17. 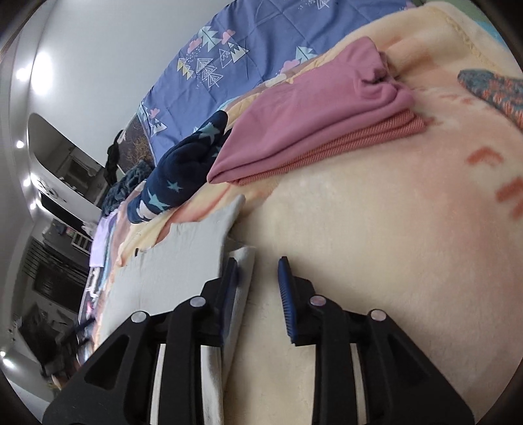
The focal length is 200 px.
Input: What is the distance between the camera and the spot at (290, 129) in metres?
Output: 0.148 meters
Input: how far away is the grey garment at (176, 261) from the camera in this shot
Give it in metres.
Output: 0.205 meters
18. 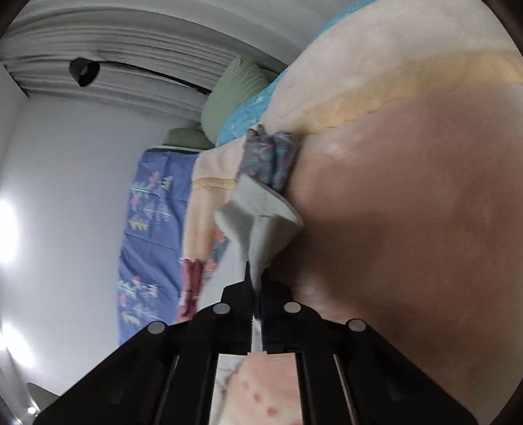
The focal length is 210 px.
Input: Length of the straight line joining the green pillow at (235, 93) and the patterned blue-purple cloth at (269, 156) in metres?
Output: 0.612 meters
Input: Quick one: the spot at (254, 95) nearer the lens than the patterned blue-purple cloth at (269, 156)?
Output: no
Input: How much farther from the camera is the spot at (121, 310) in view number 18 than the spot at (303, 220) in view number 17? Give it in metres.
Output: 0.838 meters
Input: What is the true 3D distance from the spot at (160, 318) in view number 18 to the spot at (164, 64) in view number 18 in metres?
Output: 1.321 meters
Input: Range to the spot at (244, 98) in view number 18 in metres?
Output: 0.626 meters
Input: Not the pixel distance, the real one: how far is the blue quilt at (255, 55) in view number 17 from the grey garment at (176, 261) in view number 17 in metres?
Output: 0.815 meters
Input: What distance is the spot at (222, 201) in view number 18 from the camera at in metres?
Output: 0.561 meters
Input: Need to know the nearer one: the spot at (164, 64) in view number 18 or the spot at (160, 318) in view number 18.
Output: the spot at (164, 64) in view number 18
